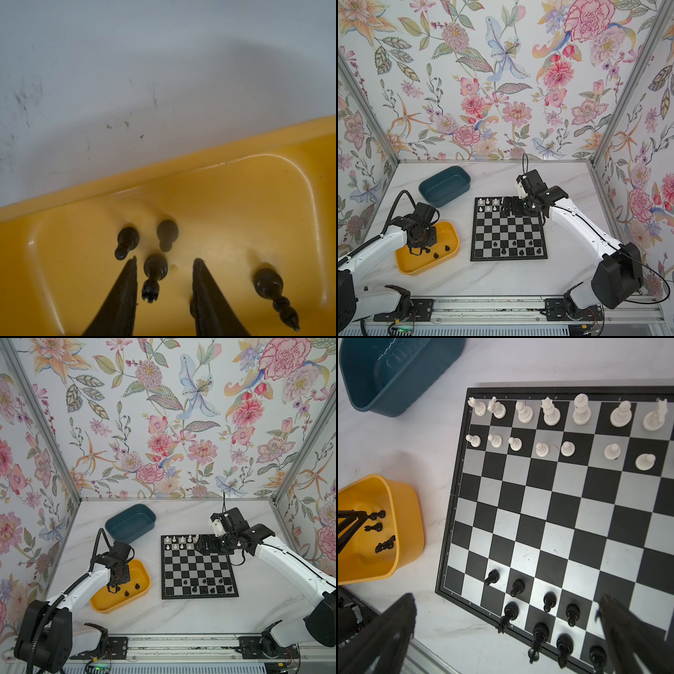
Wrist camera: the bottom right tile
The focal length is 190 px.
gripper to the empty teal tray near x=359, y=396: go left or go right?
Left
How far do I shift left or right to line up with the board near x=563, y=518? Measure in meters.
0.074 m to the right
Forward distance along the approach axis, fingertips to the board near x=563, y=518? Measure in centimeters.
Approximately 13.6 cm
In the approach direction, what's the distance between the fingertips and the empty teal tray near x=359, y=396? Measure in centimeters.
Approximately 34.1 cm
